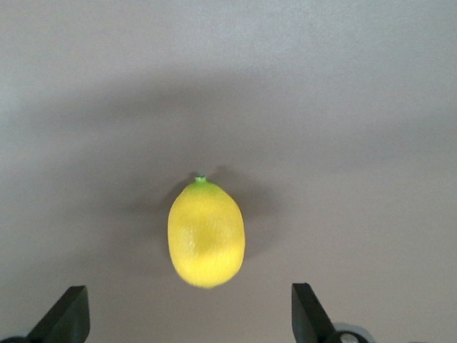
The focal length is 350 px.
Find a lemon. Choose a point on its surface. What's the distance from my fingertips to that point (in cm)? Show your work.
Where the fingertips would meet: pixel (190, 288), depth ≈ 16.4 cm
Lemon: pixel (206, 237), depth ≈ 24.0 cm
Ahead = object depth - fingertip depth = 24.0 - 16.4 = 7.6 cm
Right of the fingertips ≈ 0.6 cm
Down from the fingertips ≈ -0.8 cm
Distance = √(ahead² + right² + down²) = √(7.6² + 0.6² + (-0.8)²) = 7.7 cm
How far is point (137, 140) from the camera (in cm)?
27.5
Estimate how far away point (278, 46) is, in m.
0.252
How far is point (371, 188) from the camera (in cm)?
28.2
